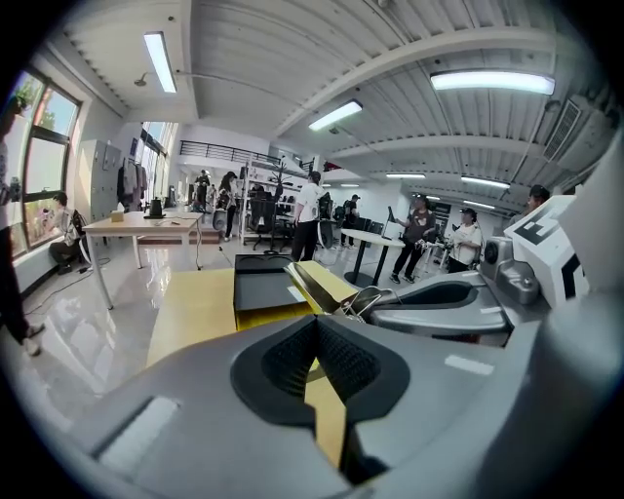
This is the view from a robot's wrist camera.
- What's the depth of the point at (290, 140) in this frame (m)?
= 11.800
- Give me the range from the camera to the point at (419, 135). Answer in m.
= 7.615
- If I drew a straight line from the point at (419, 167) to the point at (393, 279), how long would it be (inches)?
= 486.5
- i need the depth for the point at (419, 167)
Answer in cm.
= 1252.0
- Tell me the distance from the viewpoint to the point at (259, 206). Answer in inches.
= 355.1
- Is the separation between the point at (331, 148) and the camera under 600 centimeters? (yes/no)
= no
